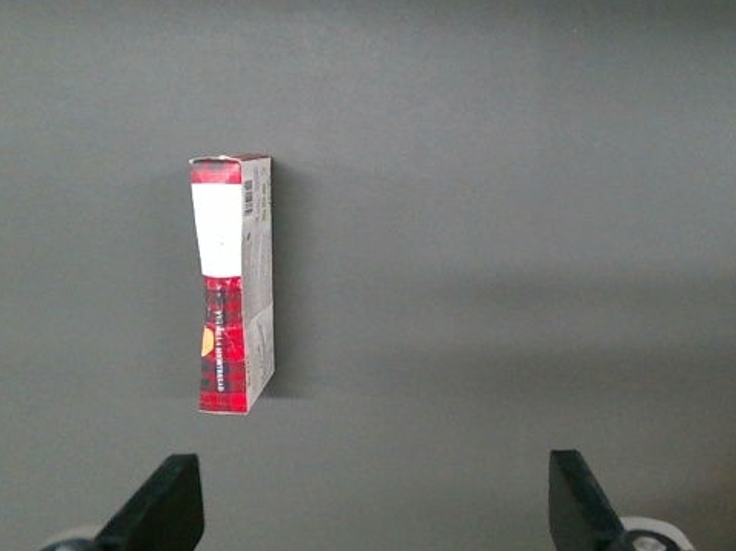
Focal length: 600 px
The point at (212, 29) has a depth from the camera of 517 mm.
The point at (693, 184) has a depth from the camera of 514 mm.
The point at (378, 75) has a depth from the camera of 515 mm.
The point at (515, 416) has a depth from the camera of 576 mm.
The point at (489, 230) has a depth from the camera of 537 mm.
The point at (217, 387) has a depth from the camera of 485 mm.
